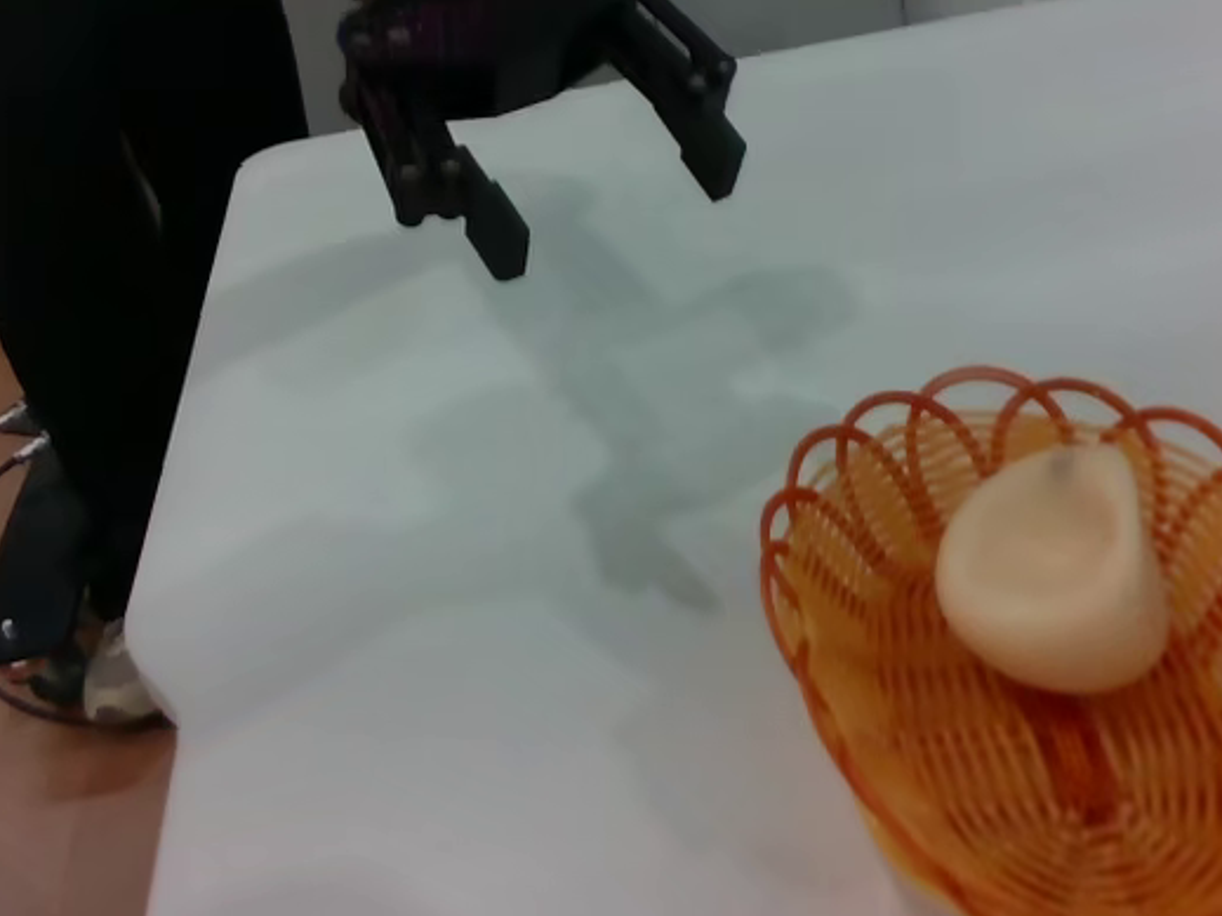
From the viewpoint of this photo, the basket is 330mm away.
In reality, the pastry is 54mm wide.
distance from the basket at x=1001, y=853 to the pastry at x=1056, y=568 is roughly 70mm
